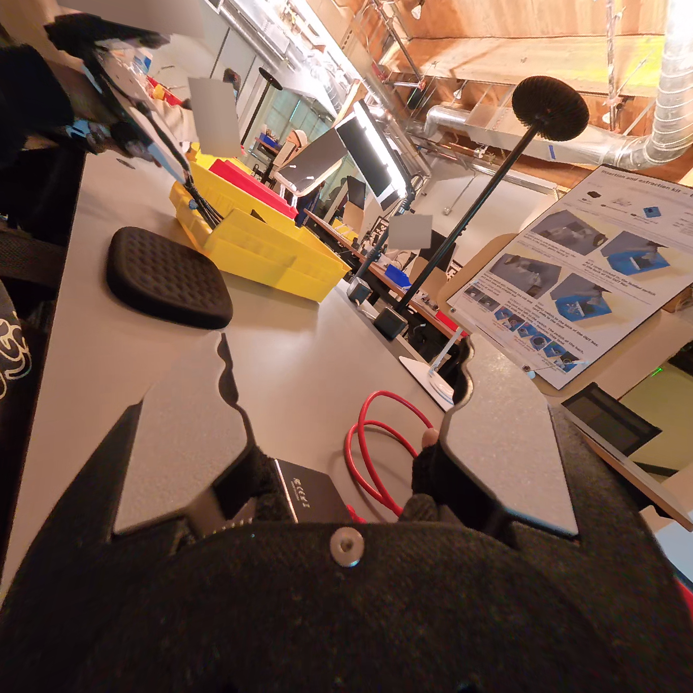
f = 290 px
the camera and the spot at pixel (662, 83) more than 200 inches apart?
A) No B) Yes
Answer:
A) No
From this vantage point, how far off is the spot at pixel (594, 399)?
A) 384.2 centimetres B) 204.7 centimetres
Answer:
B) 204.7 centimetres
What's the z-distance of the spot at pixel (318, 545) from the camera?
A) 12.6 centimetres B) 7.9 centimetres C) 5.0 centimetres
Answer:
C) 5.0 centimetres
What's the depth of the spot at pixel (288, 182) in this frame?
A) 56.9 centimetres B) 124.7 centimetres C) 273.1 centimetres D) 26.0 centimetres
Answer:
B) 124.7 centimetres
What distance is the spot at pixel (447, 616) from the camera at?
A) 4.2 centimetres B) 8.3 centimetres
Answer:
A) 4.2 centimetres
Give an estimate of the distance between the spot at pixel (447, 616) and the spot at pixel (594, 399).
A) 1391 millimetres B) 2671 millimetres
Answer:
B) 2671 millimetres
